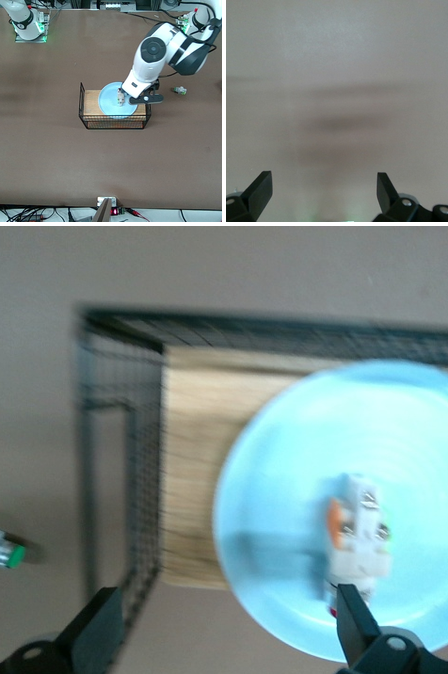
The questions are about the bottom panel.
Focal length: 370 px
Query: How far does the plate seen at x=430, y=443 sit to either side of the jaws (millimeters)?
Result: right: 116
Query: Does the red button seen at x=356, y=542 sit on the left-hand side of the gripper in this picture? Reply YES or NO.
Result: NO
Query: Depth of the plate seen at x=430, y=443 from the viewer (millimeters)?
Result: 217
